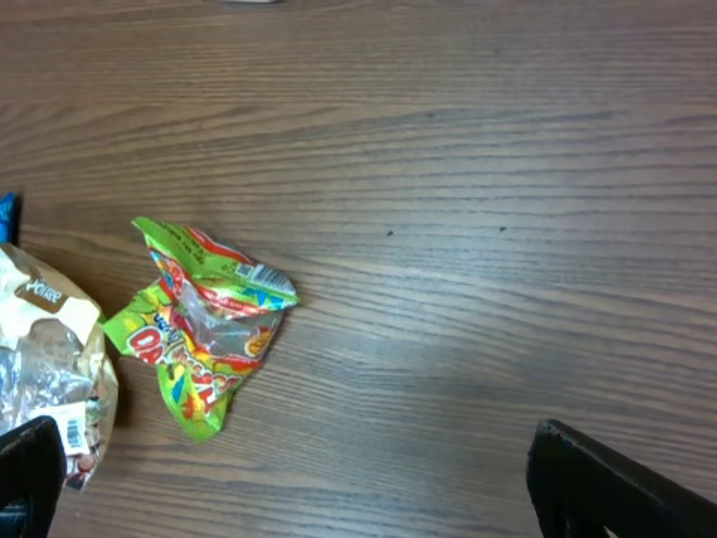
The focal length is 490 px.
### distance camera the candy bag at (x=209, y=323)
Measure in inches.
~13.5 inches

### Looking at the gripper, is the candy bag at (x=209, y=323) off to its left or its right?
Left

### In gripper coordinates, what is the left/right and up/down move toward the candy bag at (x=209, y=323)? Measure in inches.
Left: 2.4 inches / down: 4.2 inches

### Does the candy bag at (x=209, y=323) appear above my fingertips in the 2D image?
Yes

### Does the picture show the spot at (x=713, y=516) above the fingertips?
No

